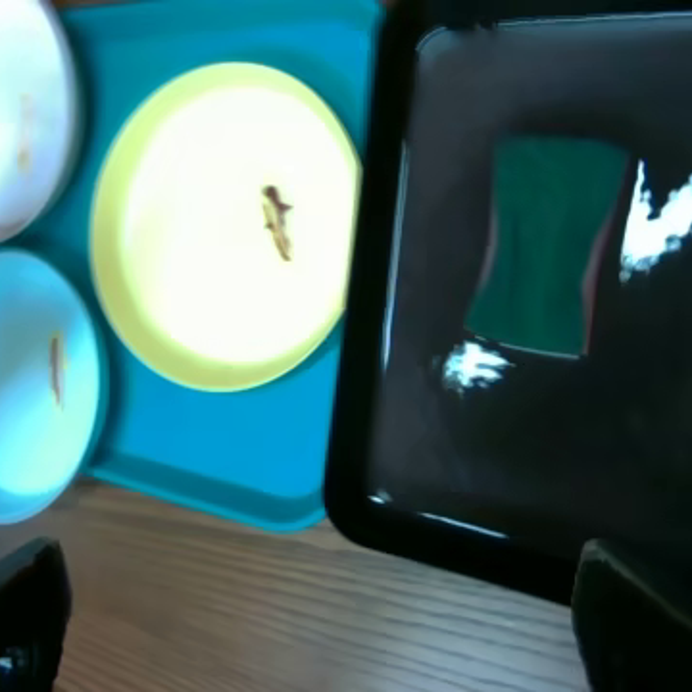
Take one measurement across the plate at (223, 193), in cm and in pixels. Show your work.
Actual size: about 18.6 cm
Edges: (204, 388), (240, 63)
Apparent size = sqrt((240 - 204)^2 + (388 - 63)^2) = 327 px
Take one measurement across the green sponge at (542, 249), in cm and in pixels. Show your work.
Actual size: about 9.3 cm
Edges: (523, 348), (565, 139)
Apparent size = sqrt((565 - 523)^2 + (348 - 139)^2) = 213 px
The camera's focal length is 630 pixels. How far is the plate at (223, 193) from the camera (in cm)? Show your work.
Depth = focal length * actual size / apparent size = 630 * 18.6 / 327 = 35.8 cm
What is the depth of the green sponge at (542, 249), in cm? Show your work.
Depth = focal length * actual size / apparent size = 630 * 9.3 / 213 = 27.5 cm
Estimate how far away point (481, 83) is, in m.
0.31
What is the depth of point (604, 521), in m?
0.29
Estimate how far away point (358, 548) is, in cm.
34.8
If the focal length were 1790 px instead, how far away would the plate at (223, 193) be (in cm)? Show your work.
Depth = focal length * actual size / apparent size = 1790 * 18.6 / 327 = 101.8 cm
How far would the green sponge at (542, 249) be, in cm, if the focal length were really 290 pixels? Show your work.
Depth = focal length * actual size / apparent size = 290 * 9.3 / 213 = 12.7 cm
